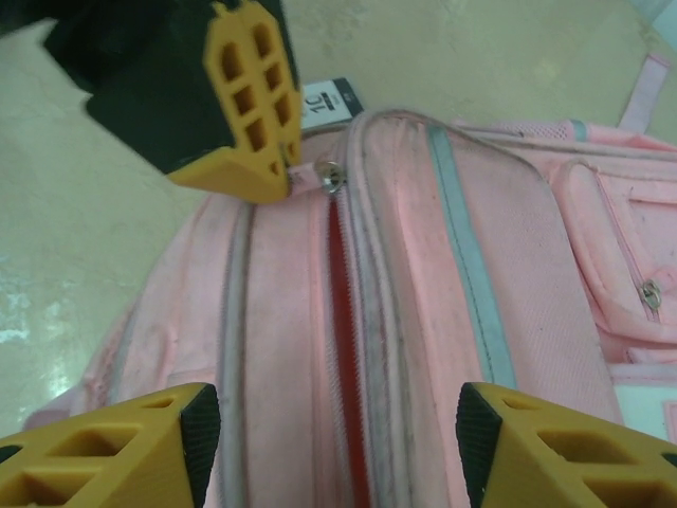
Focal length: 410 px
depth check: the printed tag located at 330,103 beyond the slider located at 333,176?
Yes
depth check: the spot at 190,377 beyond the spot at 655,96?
No
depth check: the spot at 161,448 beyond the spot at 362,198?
No
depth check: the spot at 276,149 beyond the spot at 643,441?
Yes
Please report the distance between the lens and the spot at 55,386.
Close to 9.7 inches.
